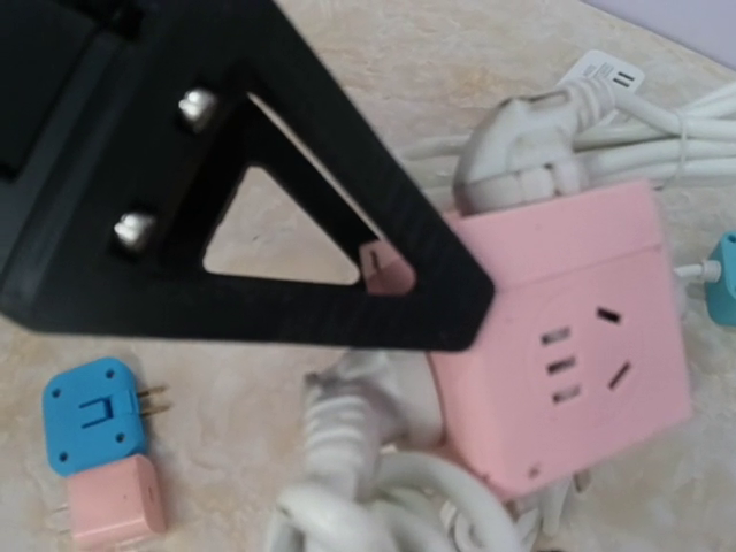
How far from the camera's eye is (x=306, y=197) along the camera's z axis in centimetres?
16.8

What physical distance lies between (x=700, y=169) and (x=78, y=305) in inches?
7.06

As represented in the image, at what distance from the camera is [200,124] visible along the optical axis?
86 mm

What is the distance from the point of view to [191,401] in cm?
32.6

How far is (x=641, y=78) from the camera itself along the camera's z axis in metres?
0.432

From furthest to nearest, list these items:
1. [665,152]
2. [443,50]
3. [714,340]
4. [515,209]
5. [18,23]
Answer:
[443,50], [714,340], [665,152], [515,209], [18,23]

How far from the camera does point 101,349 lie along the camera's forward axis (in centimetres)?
34.9

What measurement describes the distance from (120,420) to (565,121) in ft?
0.909

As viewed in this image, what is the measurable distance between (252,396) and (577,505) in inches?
7.30

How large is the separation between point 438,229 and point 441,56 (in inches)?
15.82

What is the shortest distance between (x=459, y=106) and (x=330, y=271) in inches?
6.70

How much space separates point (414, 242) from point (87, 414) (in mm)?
278

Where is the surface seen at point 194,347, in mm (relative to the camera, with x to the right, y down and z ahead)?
(-101, 43, 344)

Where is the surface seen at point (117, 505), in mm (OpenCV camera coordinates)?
(-123, 115, 272)

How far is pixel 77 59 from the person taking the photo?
0.262ft

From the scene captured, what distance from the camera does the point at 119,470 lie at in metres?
0.282

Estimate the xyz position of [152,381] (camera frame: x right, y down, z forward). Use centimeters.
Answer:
(-12.5, 6.2, 33.5)

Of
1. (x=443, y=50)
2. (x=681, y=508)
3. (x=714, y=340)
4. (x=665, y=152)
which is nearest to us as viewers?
(x=665, y=152)

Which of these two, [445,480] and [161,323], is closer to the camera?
[161,323]

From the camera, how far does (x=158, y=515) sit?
0.281 meters

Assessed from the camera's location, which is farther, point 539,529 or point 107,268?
point 539,529

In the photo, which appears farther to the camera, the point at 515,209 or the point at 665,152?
the point at 665,152

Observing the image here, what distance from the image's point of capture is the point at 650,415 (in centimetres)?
12.3
